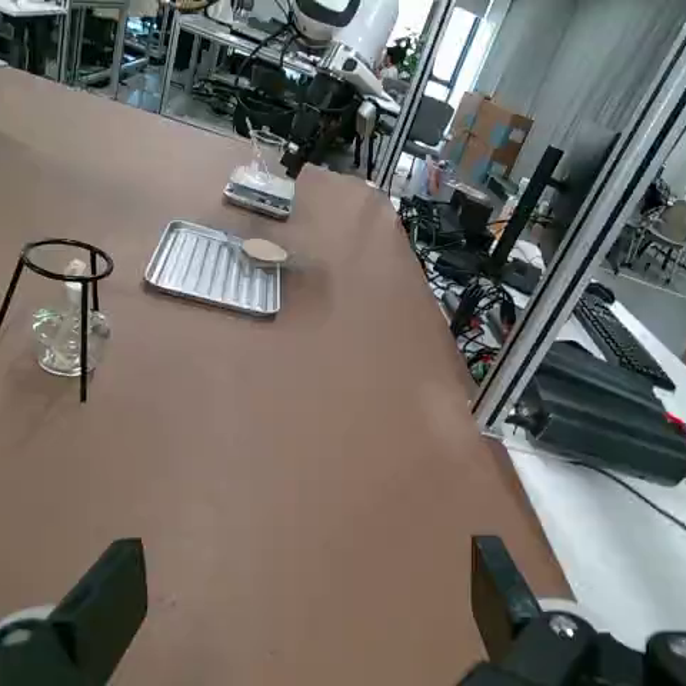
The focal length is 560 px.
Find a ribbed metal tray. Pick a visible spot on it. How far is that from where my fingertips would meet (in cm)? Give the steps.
Where the fingertips would meet: at (313, 539), depth ≈ 15.6 cm
Ribbed metal tray: at (200, 263), depth ≈ 88.3 cm
Ahead = object depth - fingertip depth = 88.3 - 15.6 = 72.7 cm
Right of the fingertips ≈ -21.9 cm
Down from the fingertips ≈ -18.5 cm
Straight-line distance = √(ahead² + right² + down²) = √(72.7² + (-21.9)² + (-18.5)²) = 78.1 cm
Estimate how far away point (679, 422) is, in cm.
93.6
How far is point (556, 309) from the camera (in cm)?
67.4
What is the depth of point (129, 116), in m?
1.505
